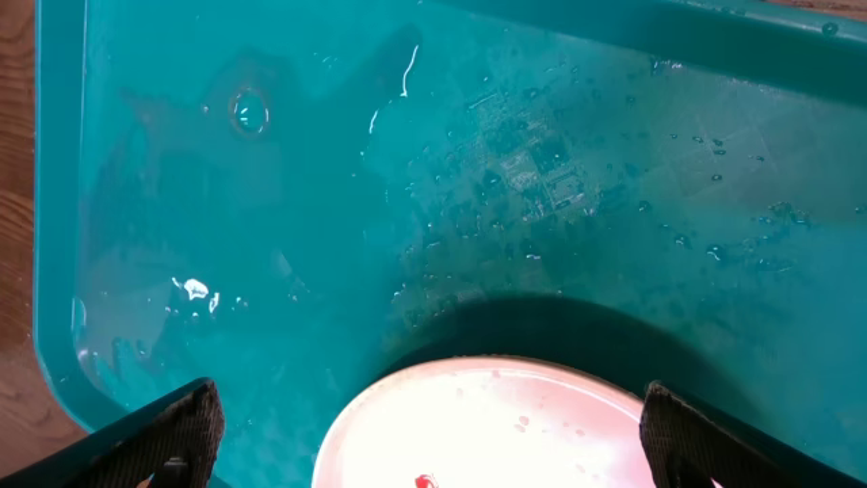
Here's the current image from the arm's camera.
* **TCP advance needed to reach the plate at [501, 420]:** 2 in.
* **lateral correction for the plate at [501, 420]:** Right.
